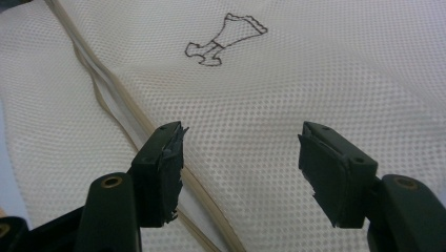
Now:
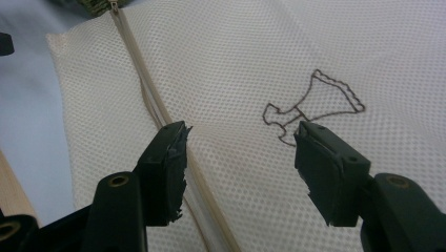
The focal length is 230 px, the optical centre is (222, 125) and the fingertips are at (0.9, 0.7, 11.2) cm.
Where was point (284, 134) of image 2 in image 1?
[204, 60]
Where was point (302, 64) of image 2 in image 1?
[215, 11]
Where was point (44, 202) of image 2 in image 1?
out of view
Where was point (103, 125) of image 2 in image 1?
[39, 84]
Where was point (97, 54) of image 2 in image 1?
[29, 27]
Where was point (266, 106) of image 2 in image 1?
[187, 45]
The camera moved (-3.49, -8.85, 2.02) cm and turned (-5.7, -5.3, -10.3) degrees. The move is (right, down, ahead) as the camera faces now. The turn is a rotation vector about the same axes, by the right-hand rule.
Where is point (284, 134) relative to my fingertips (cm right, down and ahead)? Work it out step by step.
Match in image 1: (204, 60)
Lens distortion: small
With the camera's turn undone = (204, 60) rotated by (5.7, 5.3, 10.3) degrees = (239, 34)
Disparity in y = 34 - 134 = -100 px
Pixels from centre = 34 - 125 = -91 px
Depth = (focal length · move down - pixels from centre · move ahead) / disparity = (230 · (-8.85) - (-91) · 2.02) / (-100) = (-2035.5 - (-183.82)) / (-100) = -1851.68 / (-100) = 18.5 cm
Right of the camera = (x - centre x) · depth / focal length = (284 - 222) · 18.5 / 230 = 5.0 cm
Down from the camera = (y - centre y) · depth / focal length = (134 - 125) · 18.5 / 230 = 0.7 cm
Offset = (right, down, depth) - fingertips = (5.0, 0.7, 18.5) - (0.9, 0.7, 11.2) = (4.1, 0.0, 7.3) cm
If I closed now, would that point be between the fingertips? no
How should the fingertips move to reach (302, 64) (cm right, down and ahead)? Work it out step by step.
Match in image 1: (215, 11)
Lens distortion: small
With the camera's turn undone = (215, 11) rotated by (5.7, 5.3, 10.3) degrees = (260, -17)
Disparity in y = -17 - 64 = -81 px
Pixels from centre = -17 - 125 = -142 px
Depth = (focal length · move down - pixels from centre · move ahead) / disparity = (230 · (-8.85) - (-142) · 2.02) / (-81) = (-2035.5 - (-286.84)) / (-81) = -1748.66 / (-81) = 21.6 cm
Right of the camera = (x - centre x) · depth / focal length = (302 - 222) · 21.6 / 230 = 7.5 cm
Down from the camera = (y - centre y) · depth / focal length = (64 - 125) · 21.6 / 230 = -5.7 cm
Offset = (right, down, depth) - fingertips = (7.5, -5.7, 21.6) - (0.9, 0.7, 11.2) = (6.6, -6.4, 10.4) cm
If I closed now, would that point be between the fingertips? no
